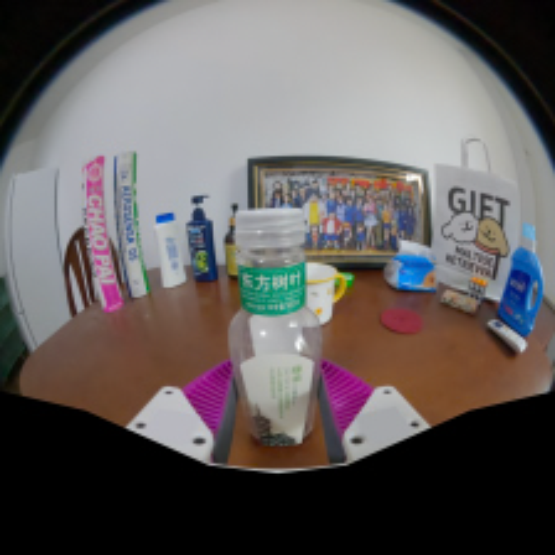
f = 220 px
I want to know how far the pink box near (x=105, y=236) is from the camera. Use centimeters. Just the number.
37.3
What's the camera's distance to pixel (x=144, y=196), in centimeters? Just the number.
67.3
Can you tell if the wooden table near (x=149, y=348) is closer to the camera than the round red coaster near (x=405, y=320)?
yep
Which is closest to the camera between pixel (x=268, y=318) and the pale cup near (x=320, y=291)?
pixel (x=268, y=318)
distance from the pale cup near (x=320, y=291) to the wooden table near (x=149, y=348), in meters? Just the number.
0.298
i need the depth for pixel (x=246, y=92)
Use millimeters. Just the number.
544
